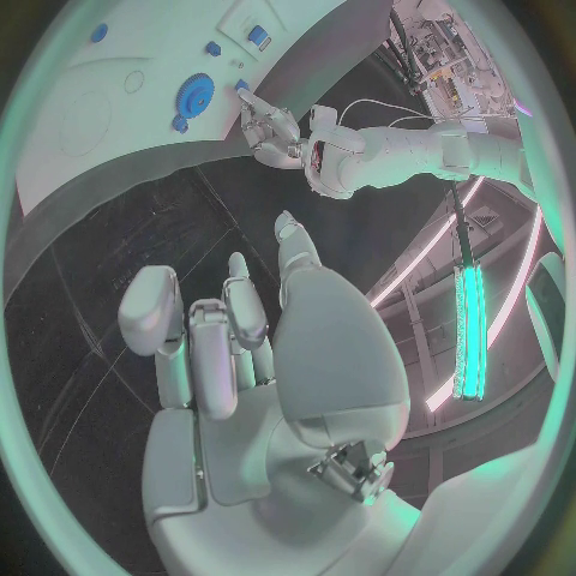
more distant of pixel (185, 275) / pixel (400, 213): pixel (400, 213)
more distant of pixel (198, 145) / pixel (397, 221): pixel (397, 221)
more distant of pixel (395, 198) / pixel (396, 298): pixel (396, 298)
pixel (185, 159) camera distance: 26 centimetres
